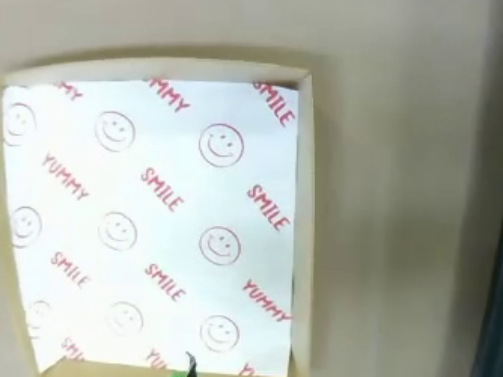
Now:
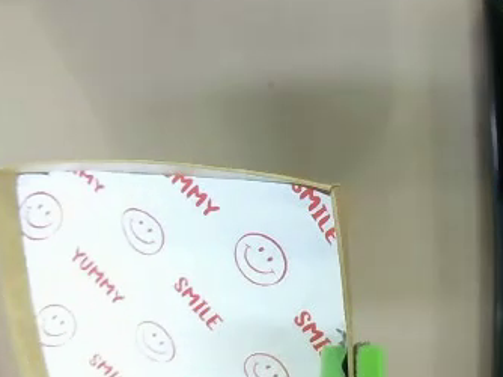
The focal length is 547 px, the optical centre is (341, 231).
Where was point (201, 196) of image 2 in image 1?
moved
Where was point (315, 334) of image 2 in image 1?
moved
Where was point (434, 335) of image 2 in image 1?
[387, 202]
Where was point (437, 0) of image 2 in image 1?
out of view
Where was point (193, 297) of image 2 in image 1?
moved
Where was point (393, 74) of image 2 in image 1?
out of view
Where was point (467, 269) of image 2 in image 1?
[462, 81]
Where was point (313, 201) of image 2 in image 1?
moved
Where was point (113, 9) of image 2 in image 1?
out of view
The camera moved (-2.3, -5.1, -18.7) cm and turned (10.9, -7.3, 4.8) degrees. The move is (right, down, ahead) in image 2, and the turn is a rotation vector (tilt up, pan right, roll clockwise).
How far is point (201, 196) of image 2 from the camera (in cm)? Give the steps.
Match in image 1: it moved, so can't triangulate
Depth by eye ≈ 15.8 cm
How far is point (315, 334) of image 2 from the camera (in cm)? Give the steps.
Match in image 1: it moved, so can't triangulate
Depth by eye ≈ 16.2 cm
